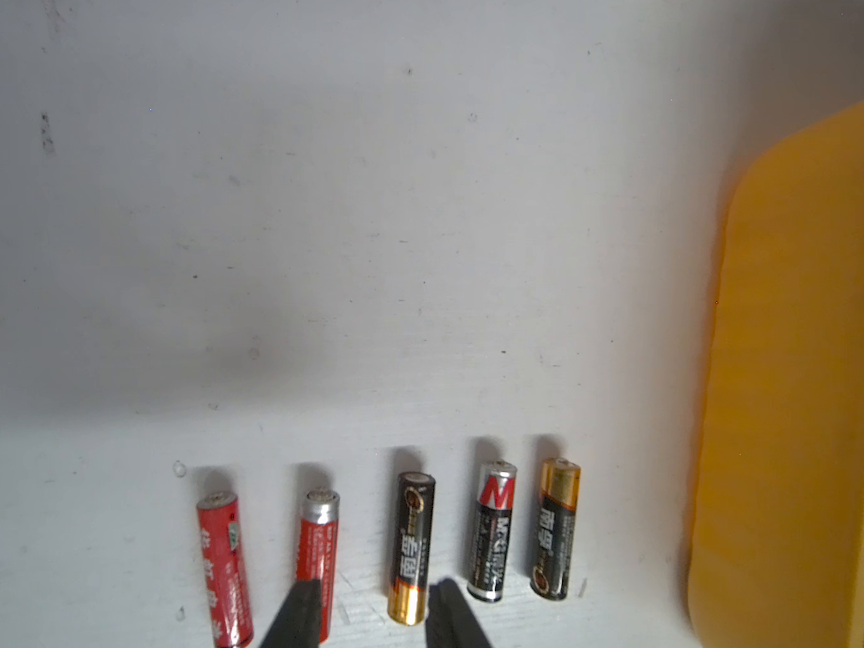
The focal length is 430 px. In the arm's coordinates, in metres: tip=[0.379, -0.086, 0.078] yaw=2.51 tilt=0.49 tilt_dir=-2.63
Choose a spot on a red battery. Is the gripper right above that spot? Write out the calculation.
Red battery: at (317, 555)
Going straight down, the gripper lands at: (343, 504)
Offset right in the image ≈ -0.009 m
Offset up in the image ≈ -0.014 m
Image right, in the arm's axes = (cos(yaw), sin(yaw)) = (cos(2.51), sin(2.51)) = (-0.807, 0.590)
Image up, in the arm's axes = (-sin(yaw), cos(yaw)) = (-0.590, -0.807)
Move = offset right × image right + offset up × image up = -0.009 × (-0.807, 0.590) + (-0.014) × (-0.590, -0.807) = (0.016, 0.006) m
Goal = tip + move = (0.379, -0.086) + (0.016, 0.006) = (0.395, -0.080) m
Distance to move = √(0.016² + 0.006²) = 0.017 m
Lined up (within 0.02 m)? 0.017 < 0.02, so yes
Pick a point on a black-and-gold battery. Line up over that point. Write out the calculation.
Black-and-gold battery: at (412, 548)
Going straight down, the gripper lands at: (343, 504)
Offset right in the image ≈ 0.023 m
Offset up in the image ≈ -0.015 m
Image right, in the arm's axes = (cos(yaw), sin(yaw)) = (cos(2.51), sin(2.51)) = (-0.807, 0.590)
Image up, in the arm's axes = (-sin(yaw), cos(yaw)) = (-0.590, -0.807)
Move = offset right × image right + offset up × image up = 0.023 × (-0.807, 0.590) + (-0.015) × (-0.590, -0.807) = (-0.010, 0.026) m
Goal = tip + move = (0.379, -0.086) + (-0.010, 0.026) = (0.369, -0.060) m
Distance to move = √((-0.010)² + 0.026²) = 0.028 m
Lined up already (within 0.02 m)? 0.028 ≥ 0.02, so no
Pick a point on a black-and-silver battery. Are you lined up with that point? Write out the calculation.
Black-and-silver battery: at (492, 535)
Going straight down, the gripper lands at: (343, 504)
Offset right in the image ≈ 0.054 m
Offset up in the image ≈ -0.013 m
Image right, in the arm's axes = (cos(yaw), sin(yaw)) = (cos(2.51), sin(2.51)) = (-0.807, 0.590)
Image up, in the arm's axes = (-sin(yaw), cos(yaw)) = (-0.590, -0.807)
Move = offset right × image right + offset up × image up = 0.054 × (-0.807, 0.590) + (-0.013) × (-0.590, -0.807) = (-0.036, 0.042) m
Goal = tip + move = (0.379, -0.086) + (-0.036, 0.042) = (0.343, -0.044) m
Distance to move = √((-0.036)² + 0.042²) = 0.055 m
Lined up (within 0.02 m)? 0.055 ≥ 0.02, so no
